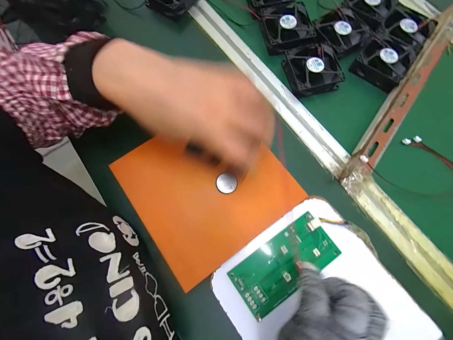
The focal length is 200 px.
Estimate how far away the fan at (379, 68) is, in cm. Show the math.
Endpoints: (396, 41), (369, 83)
True span ≈ 8.4 cm
Span in pixels = √((396 - 369)² + (83 - 41)²) = 50 px
Depth = focal length · true span / span in pixels = 200 · 8.4 / 50 = 33.6 cm
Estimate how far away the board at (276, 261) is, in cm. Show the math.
Endpoints: (242, 298), (325, 232)
True span ≈ 13.4 cm
Span in pixels = √((325 - 242)² + (298 - 232)²) = 106 px
Depth = focal length · true span / span in pixels = 200 · 13.4 / 106 = 25.3 cm
